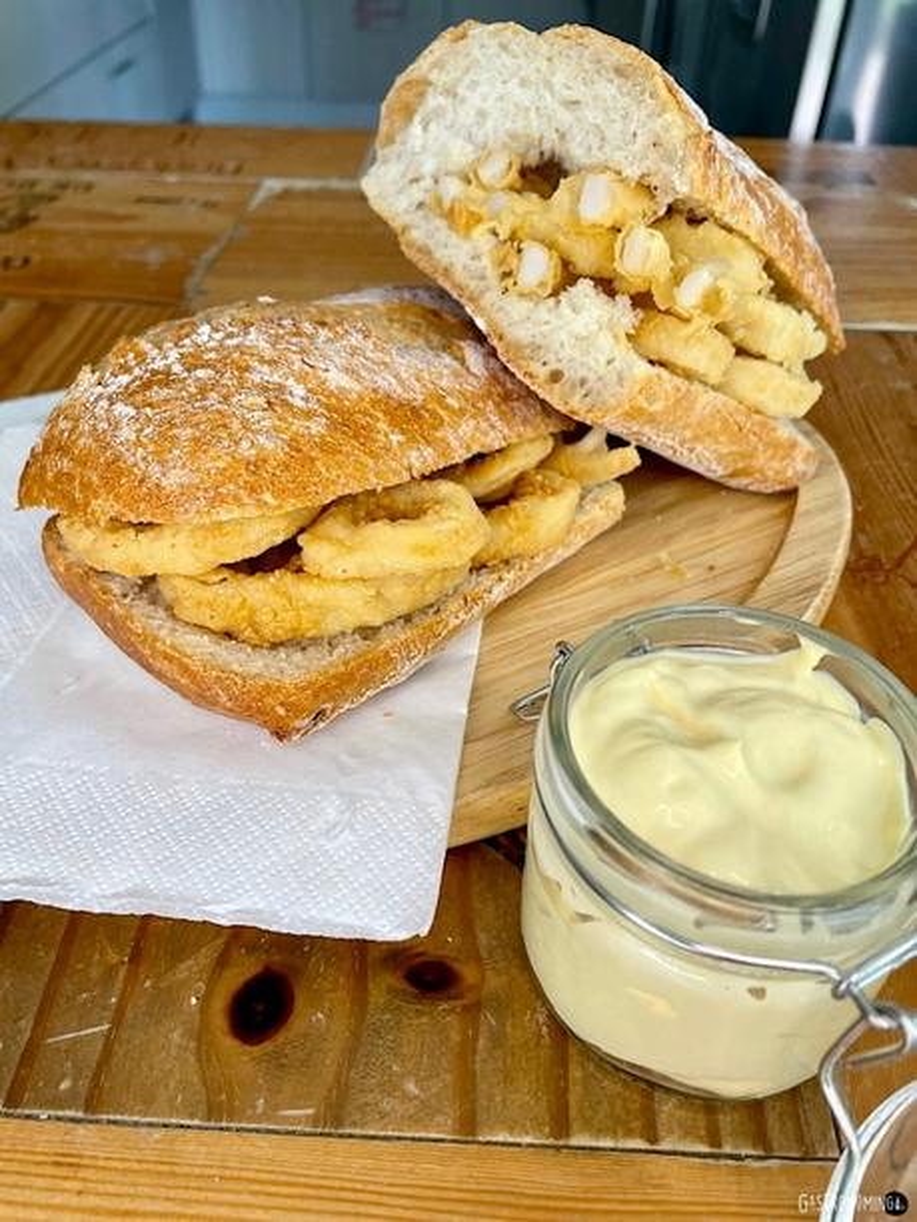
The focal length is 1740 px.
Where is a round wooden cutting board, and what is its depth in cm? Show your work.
Position in the image: (634, 578)
Edge pixels: (450, 833), (838, 462)
Apparent size = sqrt((838 - 450)^2 + (833 - 462)^2) = 537 px
Actual size: about 13.5 cm
Distance from the camera = focal length * actual size / apparent size = 1740 * 13.5 / 537 = 43.7 cm
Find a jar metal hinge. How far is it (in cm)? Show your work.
Position in the image: (544, 691)
Edge pixels: (520, 719), (570, 643)
Apparent size = sqrt((570 - 520)^2 + (719 - 643)^2) = 91 px
Actual size: about 1.9 cm
Distance from the camera = focal length * actual size / apparent size = 1740 * 1.9 / 91 = 36.3 cm
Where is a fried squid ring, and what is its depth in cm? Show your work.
Position in the image: (298, 602)
Edge pixels: (170, 606), (466, 574)
Apparent size = sqrt((466 - 170)^2 + (606 - 574)^2) = 298 px
Actual size: about 6.6 cm
Distance from the camera = focal length * actual size / apparent size = 1740 * 6.6 / 298 = 38.5 cm
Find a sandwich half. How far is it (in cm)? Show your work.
Position in the image: (308, 496)
Edge pixels: (44, 532), (632, 460)
Apparent size = sqrt((632 - 44)^2 + (532 - 460)^2) = 592 px
Actual size: about 13.3 cm
Distance from the camera = focal length * actual size / apparent size = 1740 * 13.3 / 592 = 39.1 cm
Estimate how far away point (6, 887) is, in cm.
33.9
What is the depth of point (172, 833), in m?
0.349
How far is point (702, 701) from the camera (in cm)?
32.5
